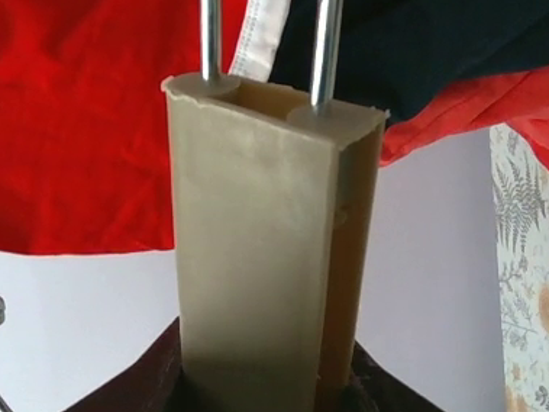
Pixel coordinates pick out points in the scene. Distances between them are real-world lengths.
Distance from the spot at pixel (401, 112) to the spot at pixel (158, 61)?
Answer:
It comes to 0.149 metres.
quick q: the spot at pixel (401, 112) farther from cam than the spot at pixel (158, 61)?
Answer:
Yes
Can you measure the spot at pixel (31, 280) to the spot at pixel (260, 100)?
Answer:
About 0.695 metres, straight-line.
Is the spot at pixel (107, 231) at less than 0.1 metres from the camera?
Answer:
No
Which is further off, the spot at pixel (491, 25) or the spot at pixel (260, 100)?
Answer:
Looks like the spot at pixel (491, 25).
Is the separation between the spot at pixel (526, 322) and the camera under 1 metre?
Answer:
Yes
Estimate depth: the spot at pixel (31, 280).
Answer:
0.716 metres or so.
